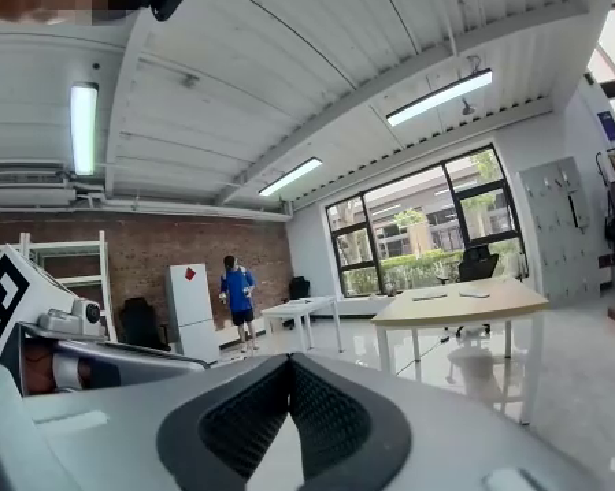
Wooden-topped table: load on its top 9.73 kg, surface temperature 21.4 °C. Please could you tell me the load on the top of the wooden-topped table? The load on the top of the wooden-topped table is 9.73 kg.
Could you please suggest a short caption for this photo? Gripper's view of a bright workshop
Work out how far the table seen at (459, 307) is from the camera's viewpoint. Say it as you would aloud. three feet
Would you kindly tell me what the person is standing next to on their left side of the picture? The person is standing next to a white fridge-like cabinet.
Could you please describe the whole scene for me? This is a wide, distorted view of a bright room with a pale ceiling, long lights and a glossy floor. Light-topped furniture and black chairs stand about the room, with a brick wall at the back and a large window showing greenery. Dark gripper jaws fill the bottom of the view.
